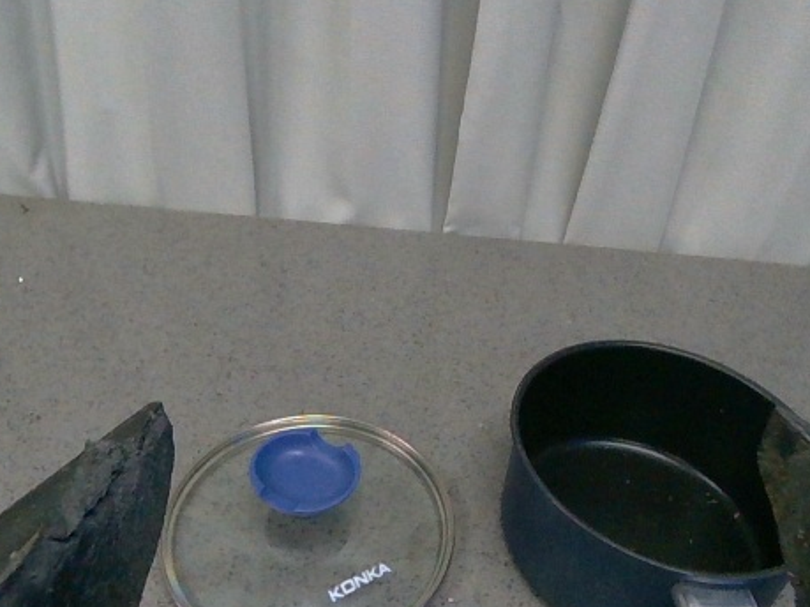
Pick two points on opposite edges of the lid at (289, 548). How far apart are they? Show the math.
Physical size: about 16.7 cm
Edge pixels: (177, 605), (433, 477)
Apparent size = sqrt((433 - 177)^2 + (605 - 477)^2) = 286 px
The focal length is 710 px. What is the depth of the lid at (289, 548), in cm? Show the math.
Depth = focal length * physical size / apparent size = 710 * 16.7 / 286 = 41.5 cm
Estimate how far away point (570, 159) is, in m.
0.691
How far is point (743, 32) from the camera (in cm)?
61.6
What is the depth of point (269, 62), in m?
0.663
